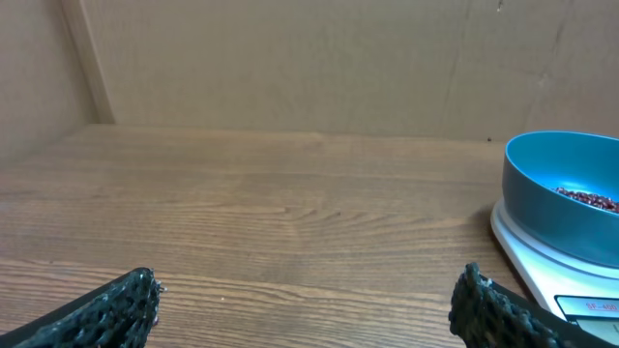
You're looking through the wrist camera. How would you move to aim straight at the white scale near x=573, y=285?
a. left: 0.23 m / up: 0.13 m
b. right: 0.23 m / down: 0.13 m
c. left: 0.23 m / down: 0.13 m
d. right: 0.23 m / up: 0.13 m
b

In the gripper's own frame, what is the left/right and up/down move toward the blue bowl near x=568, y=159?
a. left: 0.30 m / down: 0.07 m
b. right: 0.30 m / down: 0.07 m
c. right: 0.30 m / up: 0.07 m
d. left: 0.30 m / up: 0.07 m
b

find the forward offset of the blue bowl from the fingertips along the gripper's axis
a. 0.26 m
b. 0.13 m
a

